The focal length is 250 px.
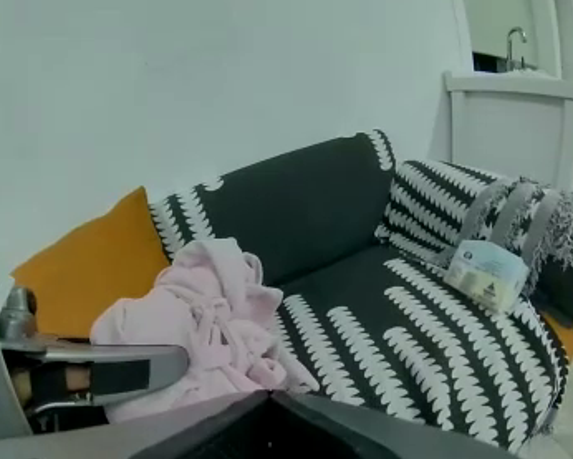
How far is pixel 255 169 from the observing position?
56.0 cm

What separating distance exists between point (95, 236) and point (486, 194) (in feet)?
2.358

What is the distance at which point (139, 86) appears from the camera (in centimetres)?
44.4

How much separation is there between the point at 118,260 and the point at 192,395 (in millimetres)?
316

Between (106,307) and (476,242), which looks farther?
(476,242)

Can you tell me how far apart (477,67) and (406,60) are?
73.6 centimetres

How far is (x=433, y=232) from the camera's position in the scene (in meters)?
0.561

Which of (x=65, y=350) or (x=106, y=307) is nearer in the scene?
(x=65, y=350)

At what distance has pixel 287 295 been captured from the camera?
0.542 m

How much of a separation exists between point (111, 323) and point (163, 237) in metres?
0.362

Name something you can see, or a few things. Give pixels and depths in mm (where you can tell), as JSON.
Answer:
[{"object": "patterned pillow", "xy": [529, 221]}, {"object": "cloth", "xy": [206, 314], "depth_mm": 186}, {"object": "small packet", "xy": [487, 277], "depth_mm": 349}]

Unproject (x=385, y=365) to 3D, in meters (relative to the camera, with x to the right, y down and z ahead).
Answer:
(0.147, 0.195, 0.320)

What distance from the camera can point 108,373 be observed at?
10.7 centimetres

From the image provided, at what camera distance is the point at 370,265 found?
1.832 ft

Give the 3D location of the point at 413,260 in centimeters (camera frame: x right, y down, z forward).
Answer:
(28.1, 6.4, 51.9)

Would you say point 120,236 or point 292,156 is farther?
point 292,156

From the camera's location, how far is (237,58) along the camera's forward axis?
499mm

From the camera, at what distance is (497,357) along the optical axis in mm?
275
